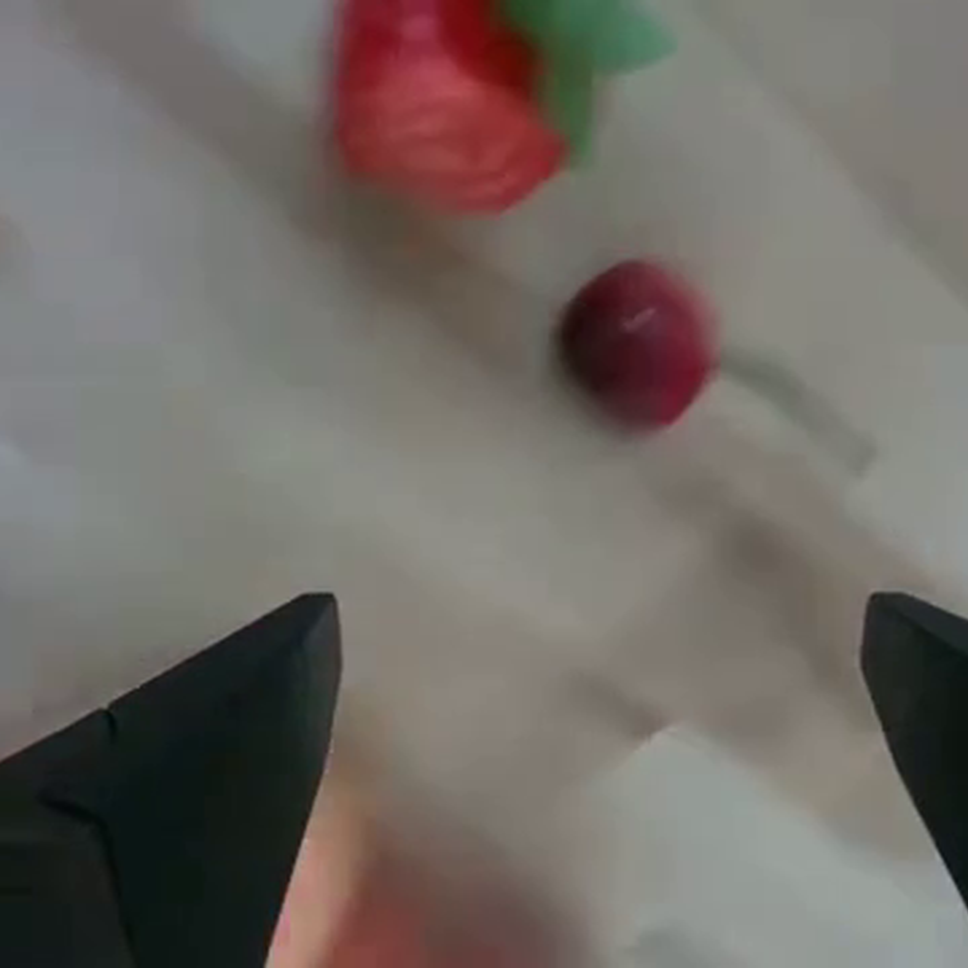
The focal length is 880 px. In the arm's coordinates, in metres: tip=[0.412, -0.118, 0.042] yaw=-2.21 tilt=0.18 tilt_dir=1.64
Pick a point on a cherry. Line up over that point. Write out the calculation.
Cherry: pixel (635, 342)
Going straight down, the gripper lands at: (644, 470)
Offset right in the picture ≈ -0.001 m
Offset up in the picture ≈ 0.029 m
Picture right, in the arm's axes = (cos(yaw), sin(yaw)) = (cos(-2.21), sin(-2.21)) = (-0.597, -0.803)
Picture up, in the arm's axes = (-sin(yaw), cos(yaw)) = (0.803, -0.597)
Move = offset right × picture right + offset up × picture up = -0.001 × (-0.597, -0.803) + 0.029 × (0.803, -0.597) = (0.024, -0.017) m
Target = tip + move = (0.412, -0.118) + (0.024, -0.017) = (0.436, -0.135) m
Length of the move = √(0.024² + (-0.017)²) = 0.029 m
Lined up to begin with (within 0.02 m)? 0.029 ≥ 0.02, so no
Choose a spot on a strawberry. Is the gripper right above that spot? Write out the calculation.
Strawberry: pixel (455, 98)
Going straight down, the gripper lands at: (644, 470)
Offset right in the picture ≈ -0.023 m
Offset up in the picture ≈ 0.060 m
Picture right, in the arm's axes = (cos(yaw), sin(yaw)) = (cos(-2.21), sin(-2.21)) = (-0.597, -0.803)
Picture up, in the arm's axes = (-sin(yaw), cos(yaw)) = (0.803, -0.597)
Move = offset right × picture right + offset up × picture up = -0.023 × (-0.597, -0.803) + 0.060 × (0.803, -0.597) = (0.062, -0.017) m
Target = tip + move = (0.412, -0.118) + (0.062, -0.017) = (0.474, -0.135) m
Length of the move = √(0.062² + (-0.017)²) = 0.064 m
Lined up (within 0.02 m)? 0.064 ≥ 0.02, so no
